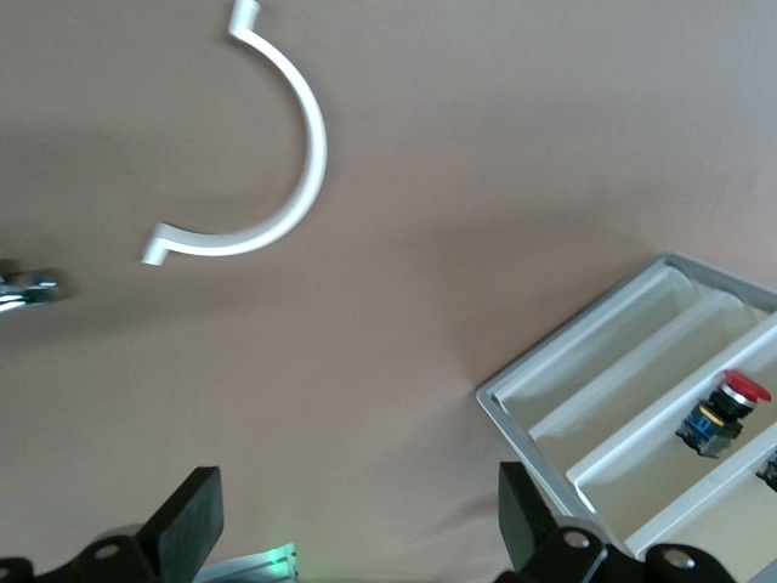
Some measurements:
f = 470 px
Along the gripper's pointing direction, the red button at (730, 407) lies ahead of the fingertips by 24 cm.
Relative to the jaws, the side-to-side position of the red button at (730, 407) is 31 cm right.
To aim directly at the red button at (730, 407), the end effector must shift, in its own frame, down.
